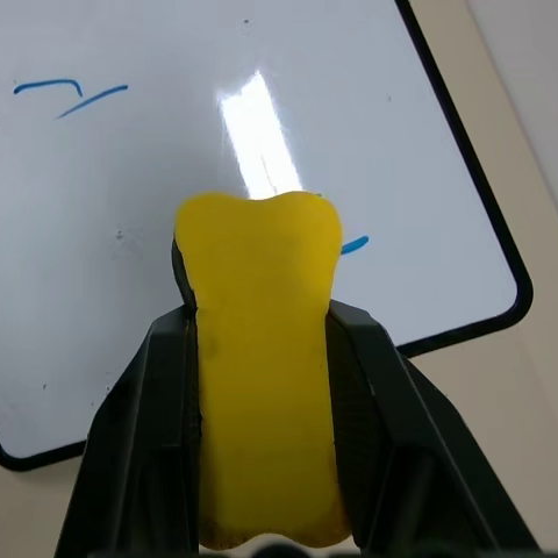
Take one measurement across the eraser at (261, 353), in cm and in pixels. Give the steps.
Physical span ≈ 6.2 cm
Edges: (257, 200), (266, 531)
Apparent span = √((266 − 257)² + (531 − 200)²) = 331 px
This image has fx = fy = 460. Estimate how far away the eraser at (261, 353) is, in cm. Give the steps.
Depth = focal length × physical span ÷ apparent span = 460 × 6.2 ÷ 331 = 8.6 cm
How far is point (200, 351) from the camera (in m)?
0.083
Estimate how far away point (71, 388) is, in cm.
19.1
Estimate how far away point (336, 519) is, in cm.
7.6
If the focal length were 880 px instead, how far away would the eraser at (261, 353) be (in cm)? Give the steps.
Depth = focal length × physical span ÷ apparent span = 880 × 6.2 ÷ 331 = 16.5 cm
